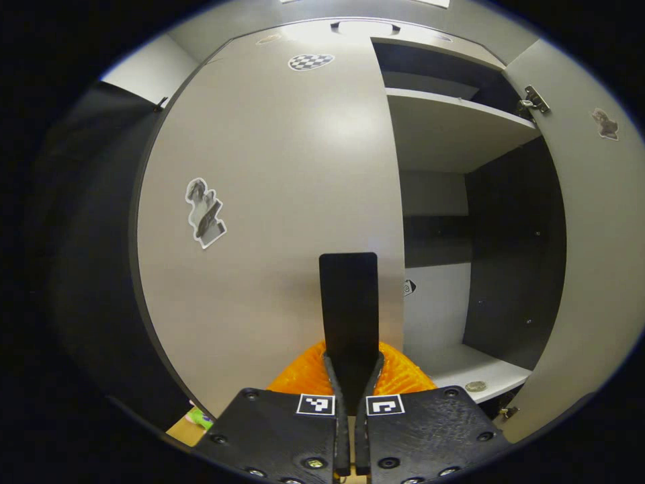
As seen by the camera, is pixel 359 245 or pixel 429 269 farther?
pixel 429 269

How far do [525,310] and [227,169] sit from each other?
442 mm

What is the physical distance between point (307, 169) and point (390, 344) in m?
0.166

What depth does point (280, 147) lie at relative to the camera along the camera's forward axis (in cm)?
15.4

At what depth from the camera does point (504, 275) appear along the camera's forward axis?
0.283m

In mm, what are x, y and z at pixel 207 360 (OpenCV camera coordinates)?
(-118, 128, 158)

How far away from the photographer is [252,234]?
15.4 centimetres

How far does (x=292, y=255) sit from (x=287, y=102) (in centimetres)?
15.4

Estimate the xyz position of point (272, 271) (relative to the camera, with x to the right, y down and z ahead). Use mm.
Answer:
(-37, 24, 153)

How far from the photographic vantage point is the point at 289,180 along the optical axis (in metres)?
0.153

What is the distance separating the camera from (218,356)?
0.516 feet

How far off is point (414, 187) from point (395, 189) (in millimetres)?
324

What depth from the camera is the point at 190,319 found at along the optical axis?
0.158 meters

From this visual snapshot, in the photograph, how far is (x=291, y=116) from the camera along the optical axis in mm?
154

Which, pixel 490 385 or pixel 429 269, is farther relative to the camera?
pixel 429 269

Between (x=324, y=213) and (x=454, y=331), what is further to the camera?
(x=454, y=331)

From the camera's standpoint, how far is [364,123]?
15.1cm
